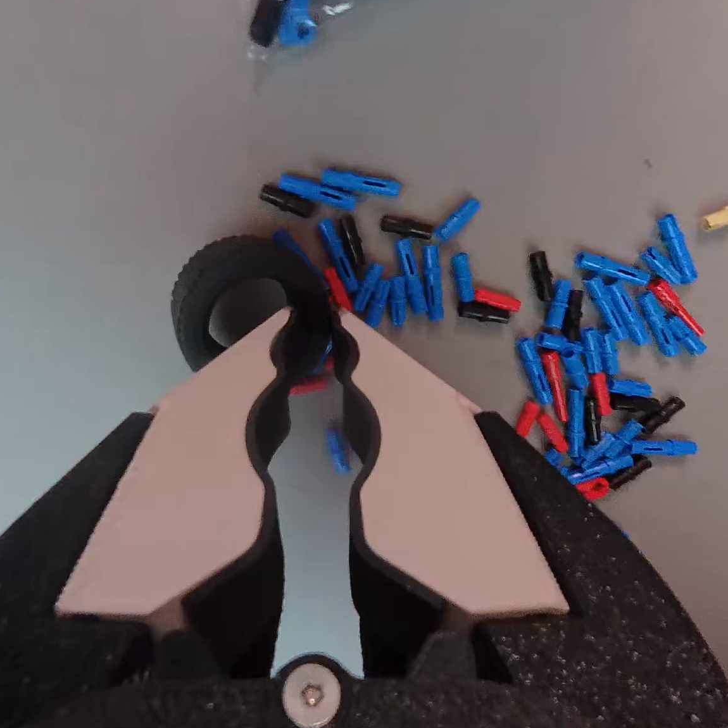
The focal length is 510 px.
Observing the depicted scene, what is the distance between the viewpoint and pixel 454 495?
0.263 feet

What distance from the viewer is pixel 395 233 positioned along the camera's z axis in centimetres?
16.4

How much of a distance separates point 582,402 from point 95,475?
0.511 feet

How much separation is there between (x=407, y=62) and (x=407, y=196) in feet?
0.125

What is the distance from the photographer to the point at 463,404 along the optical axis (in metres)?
0.101

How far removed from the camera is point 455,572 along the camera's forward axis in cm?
6.9

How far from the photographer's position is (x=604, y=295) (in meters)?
0.173

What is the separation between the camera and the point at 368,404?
10.0 centimetres

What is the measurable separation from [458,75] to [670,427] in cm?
14.1

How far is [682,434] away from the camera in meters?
0.193

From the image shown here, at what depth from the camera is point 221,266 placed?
5.07 inches

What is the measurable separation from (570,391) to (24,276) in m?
0.182

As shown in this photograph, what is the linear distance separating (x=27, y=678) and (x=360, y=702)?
3.7cm

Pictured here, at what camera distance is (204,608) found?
6.3 centimetres

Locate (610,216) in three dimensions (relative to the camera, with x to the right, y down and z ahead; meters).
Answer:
(0.080, -0.048, 0.173)

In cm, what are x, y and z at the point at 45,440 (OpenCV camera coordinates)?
(-10.6, 2.5, 16.1)

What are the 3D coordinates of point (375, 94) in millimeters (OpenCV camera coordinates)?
(3, -81, 155)
